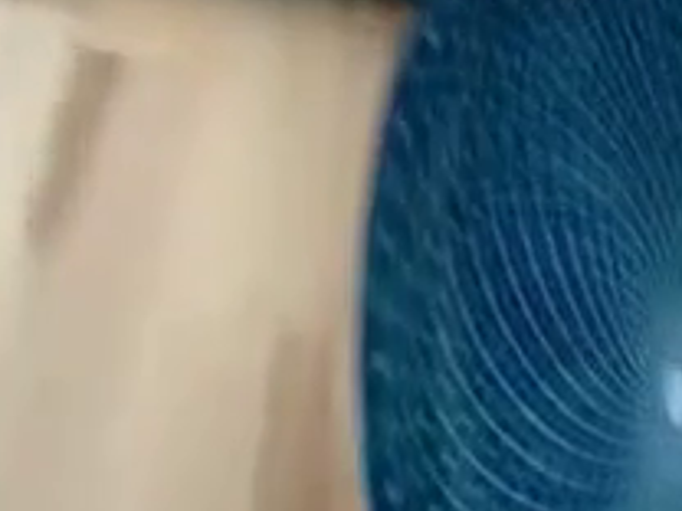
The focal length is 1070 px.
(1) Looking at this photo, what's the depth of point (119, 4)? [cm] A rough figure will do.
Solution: Somewhere near 38 centimeters.
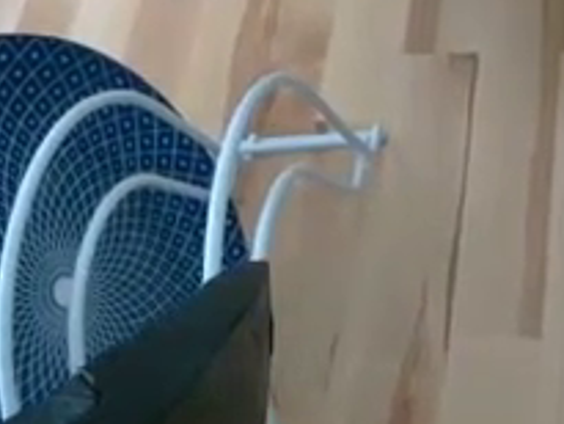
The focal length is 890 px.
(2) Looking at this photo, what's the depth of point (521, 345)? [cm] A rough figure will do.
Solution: Somewhere near 41 centimeters.
